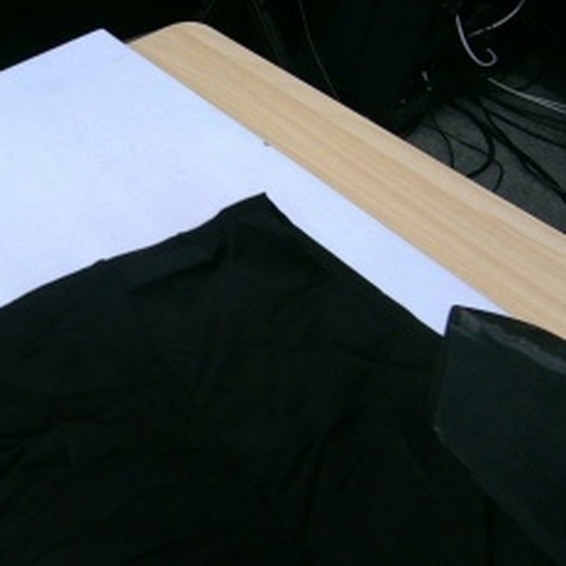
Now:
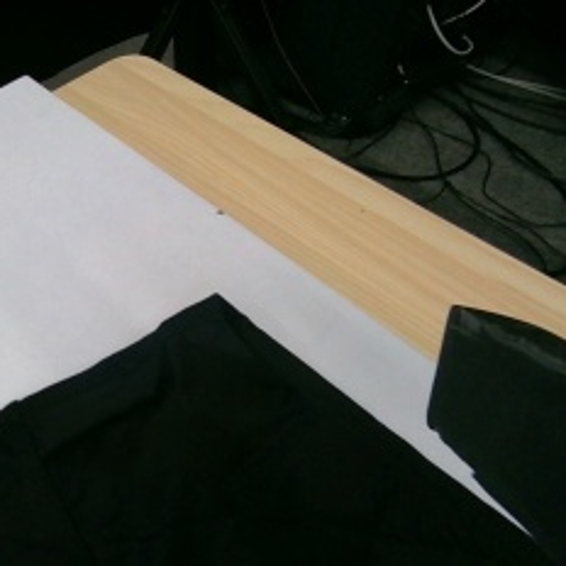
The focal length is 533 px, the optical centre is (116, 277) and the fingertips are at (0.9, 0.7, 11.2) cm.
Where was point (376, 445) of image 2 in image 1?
[382, 306]
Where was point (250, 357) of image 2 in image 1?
[289, 239]
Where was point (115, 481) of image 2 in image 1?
[182, 315]
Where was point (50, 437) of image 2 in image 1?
[132, 280]
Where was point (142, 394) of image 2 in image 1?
[204, 258]
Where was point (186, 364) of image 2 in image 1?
[238, 241]
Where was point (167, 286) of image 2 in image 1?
[221, 192]
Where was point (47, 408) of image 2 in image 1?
[128, 263]
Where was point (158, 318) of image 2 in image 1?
[214, 213]
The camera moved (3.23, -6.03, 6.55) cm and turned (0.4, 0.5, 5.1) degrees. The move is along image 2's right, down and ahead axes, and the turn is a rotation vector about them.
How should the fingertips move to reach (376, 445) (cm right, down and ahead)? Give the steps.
In image 1: (382, 306)
Lens distortion: small
With the camera's turn undone = (382, 306) rotated by (-0.4, -0.5, -5.1) degrees = (378, 286)
Parallax in y = 286 - 445 = -159 px
Pixels from centre = 286 - 277 = 9 px
Depth = (focal length * move down - pixels from centre * move ahead) / parallax = (533 * (-6.03) - 9 * 6.55) / (-159) = (-3213.99 - 58.95) / (-159) = -3272.94 / (-159) = 20.6 cm
Right of the camera ~ 10.2 cm
Down from the camera ~ 6.5 cm
From the fingertips = (right, down, depth) - fingertips = (10.2, 6.5, 20.6) - (0.9, 0.7, 11.2) = (9.3, 5.8, 9.4) cm
Between the fingers? no
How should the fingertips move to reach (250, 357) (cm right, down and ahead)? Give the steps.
In image 1: (289, 239)
Lens distortion: small
With the camera's turn undone = (289, 239) rotated by (-0.4, -0.5, -5.1) degrees = (280, 228)
Parallax in y = 228 - 357 = -129 px
Pixels from centre = 228 - 277 = -49 px
Depth = (focal length * move down - pixels from centre * move ahead) / parallax = (533 * (-6.03) - (-49) * 6.55) / (-129) = (-3213.99 - (-320.95)) / (-129) = -2893.04 / (-129) = 22.4 cm
Right of the camera = (x - centre x) * depth / focal length = (250 - 116) * 22.4 / 533 = 5.6 cm
Down from the camera = (y - centre y) * depth / focal length = (357 - 277) * 22.4 / 533 = 3.4 cm
From the fingertips = (right, down, depth) - fingertips = (5.6, 3.4, 22.4) - (0.9, 0.7, 11.2) = (4.7, 2.7, 11.2) cm
Between the fingers? no
